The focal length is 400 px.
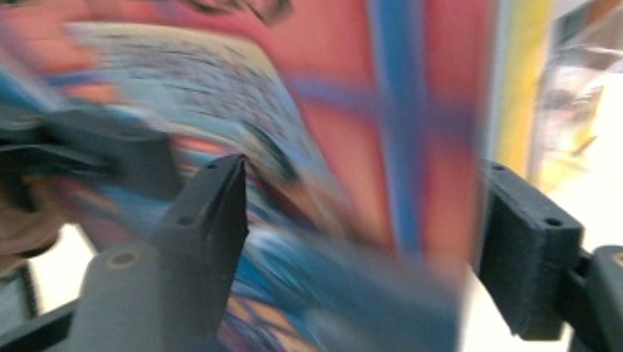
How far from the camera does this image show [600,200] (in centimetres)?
30.9

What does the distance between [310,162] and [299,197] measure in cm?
1.4

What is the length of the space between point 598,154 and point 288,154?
0.35m

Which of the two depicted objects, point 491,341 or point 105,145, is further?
point 491,341

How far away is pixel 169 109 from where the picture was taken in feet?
0.42

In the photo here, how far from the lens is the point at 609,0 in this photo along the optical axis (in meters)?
0.24

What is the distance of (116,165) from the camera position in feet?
0.41

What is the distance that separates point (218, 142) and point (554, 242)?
93 millimetres

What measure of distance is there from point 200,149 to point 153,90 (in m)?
0.02

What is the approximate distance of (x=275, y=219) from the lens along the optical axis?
13.0 centimetres

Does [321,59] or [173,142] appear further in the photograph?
[173,142]

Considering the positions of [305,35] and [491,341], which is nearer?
[305,35]

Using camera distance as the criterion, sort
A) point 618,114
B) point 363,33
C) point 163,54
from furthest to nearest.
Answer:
point 618,114
point 163,54
point 363,33

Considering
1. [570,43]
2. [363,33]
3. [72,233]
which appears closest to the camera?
[363,33]

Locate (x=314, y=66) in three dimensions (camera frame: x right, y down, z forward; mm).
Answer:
(1, -26, 93)

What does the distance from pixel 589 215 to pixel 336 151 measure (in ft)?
0.95

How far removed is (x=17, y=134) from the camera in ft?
0.44

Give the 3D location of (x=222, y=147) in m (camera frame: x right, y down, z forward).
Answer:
(-0.028, -0.009, 0.124)

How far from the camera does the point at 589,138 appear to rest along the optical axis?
0.37 meters

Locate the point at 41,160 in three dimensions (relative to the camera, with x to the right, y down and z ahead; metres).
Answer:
(-0.092, -0.005, 0.136)

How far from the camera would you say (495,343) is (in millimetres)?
246

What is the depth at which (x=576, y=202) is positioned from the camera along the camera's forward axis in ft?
1.03

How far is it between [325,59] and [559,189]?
0.32 metres
